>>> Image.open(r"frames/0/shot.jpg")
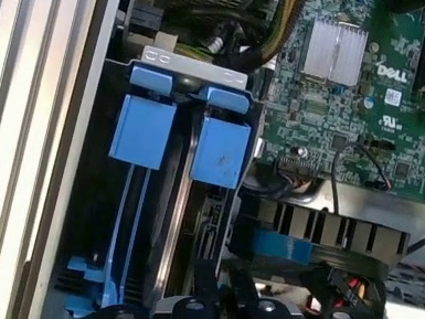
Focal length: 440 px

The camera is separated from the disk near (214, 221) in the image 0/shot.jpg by 187 mm.
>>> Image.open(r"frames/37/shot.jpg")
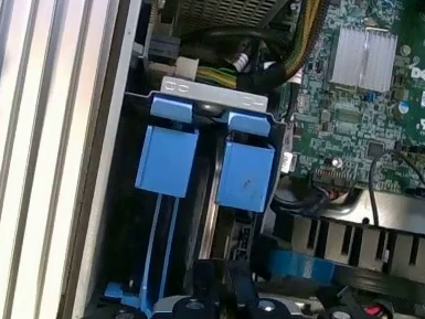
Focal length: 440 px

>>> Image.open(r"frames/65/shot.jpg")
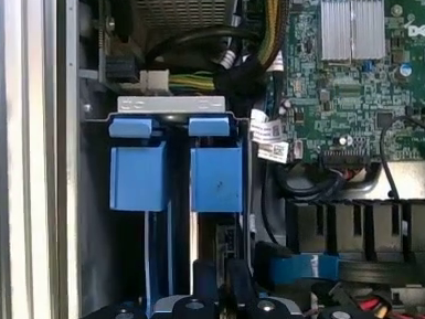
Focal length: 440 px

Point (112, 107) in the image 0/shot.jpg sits 175 mm from the camera.
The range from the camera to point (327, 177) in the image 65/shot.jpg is 316 mm.
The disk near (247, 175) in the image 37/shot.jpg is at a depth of 183 mm.
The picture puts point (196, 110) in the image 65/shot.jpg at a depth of 179 mm.
